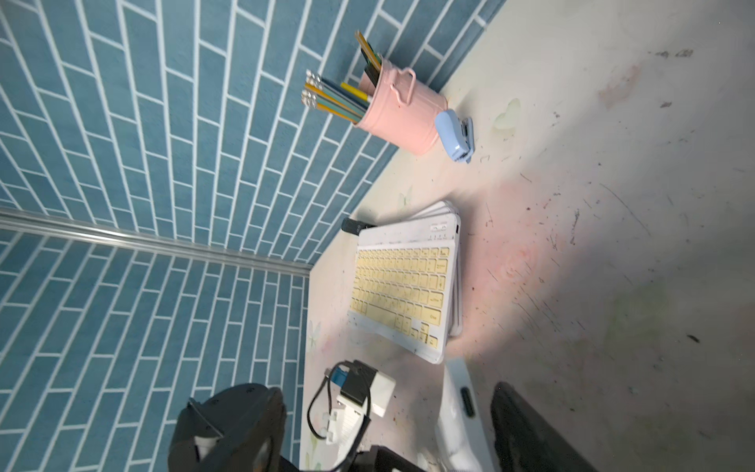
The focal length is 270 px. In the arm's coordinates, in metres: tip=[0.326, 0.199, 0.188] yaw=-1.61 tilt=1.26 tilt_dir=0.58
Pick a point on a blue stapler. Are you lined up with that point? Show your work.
Blue stapler: pixel (454, 130)
Going straight down, the gripper lands at: (620, 387)
Offset right in the picture ≈ -0.074 m
Offset up in the picture ≈ 0.256 m
Picture right, in the arm's axes = (cos(yaw), sin(yaw)) = (cos(-1.61), sin(-1.61)) = (-0.039, -0.999)
Picture up, in the arm's axes = (-sin(yaw), cos(yaw)) = (0.999, -0.039)
Move = offset right × picture right + offset up × picture up = -0.074 × (-0.039, -0.999) + 0.256 × (0.999, -0.039) = (0.259, 0.064) m
Target = tip + move = (0.326, 0.199) + (0.259, 0.064) = (0.585, 0.263) m
Distance to move = √(0.259² + 0.064²) = 0.267 m
Lined up (within 0.02 m)? 0.267 ≥ 0.02, so no
